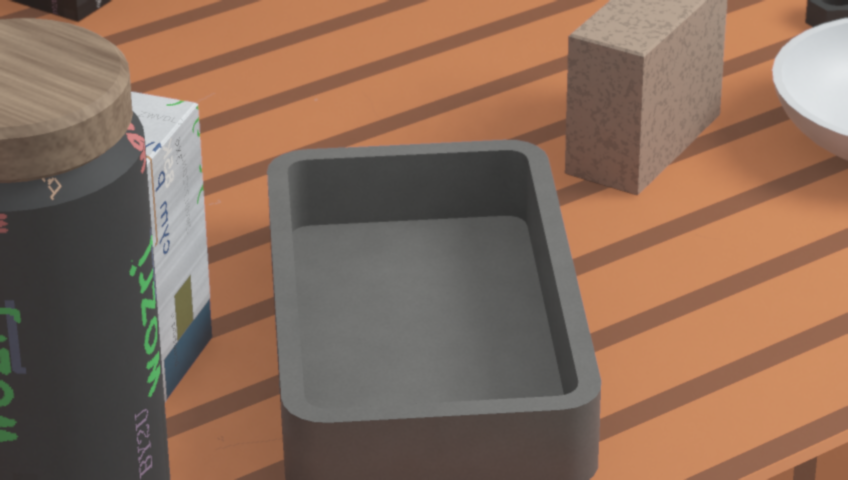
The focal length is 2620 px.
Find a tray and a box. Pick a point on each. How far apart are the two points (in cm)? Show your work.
Tray: at (429, 316), depth: about 80.0 cm
Box: at (641, 87), depth: about 84.1 cm
Offset in the image plane: about 9.9 cm
Depth offset = 84.1 - 80.0 = 4.1 cm
Distance = sqrt(offset in the image plane^2 + depth offset^2) = sqrt(9.9^2 + 4.1^2) = 10.7 cm
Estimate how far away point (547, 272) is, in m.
0.792
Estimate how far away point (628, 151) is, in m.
0.856
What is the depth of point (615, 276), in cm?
82.3
